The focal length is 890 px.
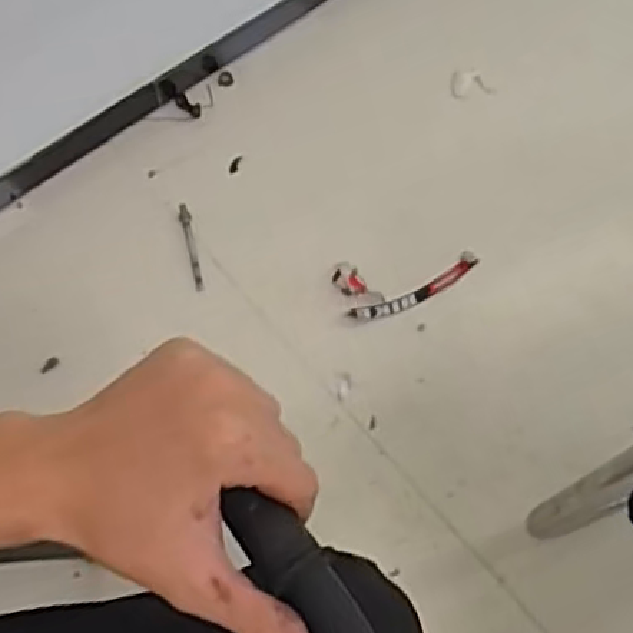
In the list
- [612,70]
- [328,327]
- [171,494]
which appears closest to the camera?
[171,494]

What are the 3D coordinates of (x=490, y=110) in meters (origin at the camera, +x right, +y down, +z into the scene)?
(0.227, -0.269, 1.143)

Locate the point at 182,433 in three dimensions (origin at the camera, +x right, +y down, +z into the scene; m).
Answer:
(-0.051, 0.044, 0.346)

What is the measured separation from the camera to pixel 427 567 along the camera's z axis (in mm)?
899

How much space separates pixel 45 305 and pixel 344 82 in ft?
1.526

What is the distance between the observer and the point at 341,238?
1046mm

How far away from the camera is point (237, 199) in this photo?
108.0 cm

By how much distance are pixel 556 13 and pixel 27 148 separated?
71.4 centimetres

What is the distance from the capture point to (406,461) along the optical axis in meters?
0.958

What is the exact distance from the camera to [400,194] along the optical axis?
1086 mm

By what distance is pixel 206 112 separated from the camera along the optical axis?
1.119 metres

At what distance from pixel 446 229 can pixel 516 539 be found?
1.202 ft

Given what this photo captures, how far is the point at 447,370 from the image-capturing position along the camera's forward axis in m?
1.003

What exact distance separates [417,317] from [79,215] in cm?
42.2

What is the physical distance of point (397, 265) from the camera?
104.1 cm

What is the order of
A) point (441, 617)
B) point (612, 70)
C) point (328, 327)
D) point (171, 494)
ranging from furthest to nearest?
point (612, 70), point (328, 327), point (441, 617), point (171, 494)

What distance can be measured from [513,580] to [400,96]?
60.1 centimetres

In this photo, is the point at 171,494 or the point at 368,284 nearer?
the point at 171,494

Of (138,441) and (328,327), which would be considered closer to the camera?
(138,441)

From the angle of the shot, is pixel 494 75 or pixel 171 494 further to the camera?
pixel 494 75

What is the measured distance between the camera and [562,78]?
1.154 meters

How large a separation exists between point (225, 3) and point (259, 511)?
0.861 m

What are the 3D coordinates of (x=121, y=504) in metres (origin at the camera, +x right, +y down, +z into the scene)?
(-0.075, 0.071, 0.351)
